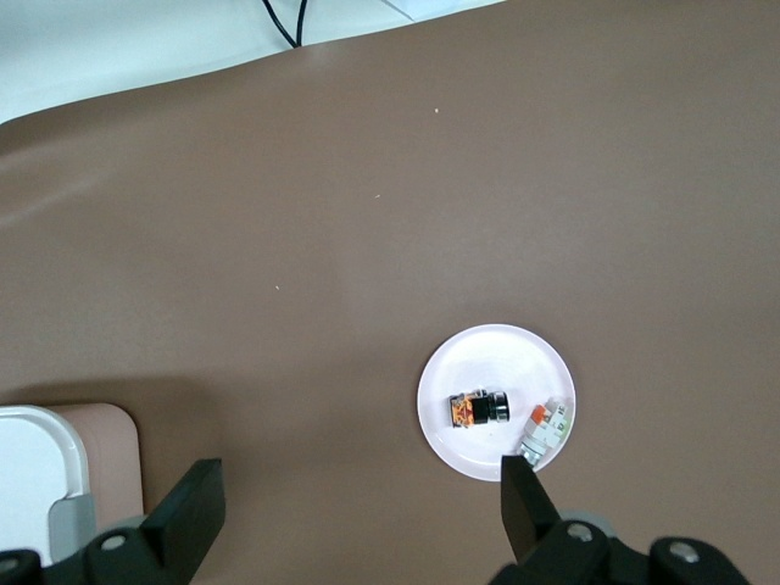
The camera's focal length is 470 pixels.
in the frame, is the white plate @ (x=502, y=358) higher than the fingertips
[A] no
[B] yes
B
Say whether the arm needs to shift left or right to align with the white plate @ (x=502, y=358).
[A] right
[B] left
A
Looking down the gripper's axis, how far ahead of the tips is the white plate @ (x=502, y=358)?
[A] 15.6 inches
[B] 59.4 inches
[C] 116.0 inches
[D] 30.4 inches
A
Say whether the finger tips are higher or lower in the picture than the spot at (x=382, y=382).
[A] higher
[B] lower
B
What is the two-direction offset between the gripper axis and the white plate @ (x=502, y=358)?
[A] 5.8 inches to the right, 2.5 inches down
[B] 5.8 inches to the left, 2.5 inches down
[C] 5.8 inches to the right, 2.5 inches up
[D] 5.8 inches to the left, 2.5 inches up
A
